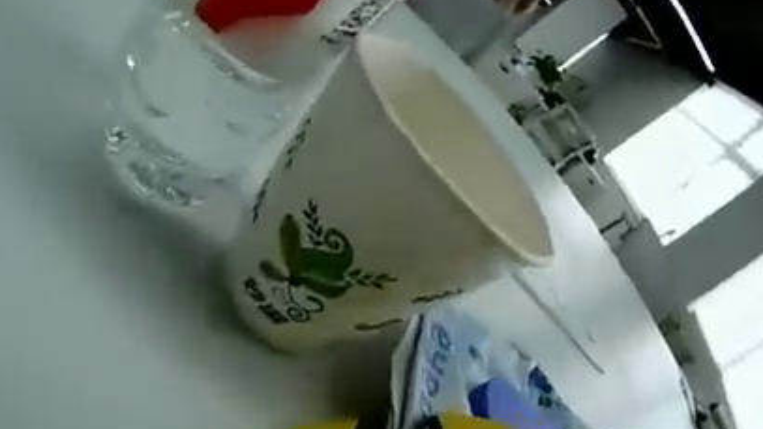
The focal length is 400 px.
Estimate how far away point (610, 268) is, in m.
0.757
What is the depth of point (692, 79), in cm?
350.0
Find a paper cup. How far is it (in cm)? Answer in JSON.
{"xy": [394, 207], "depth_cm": 7.4}
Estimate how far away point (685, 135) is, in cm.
321.9
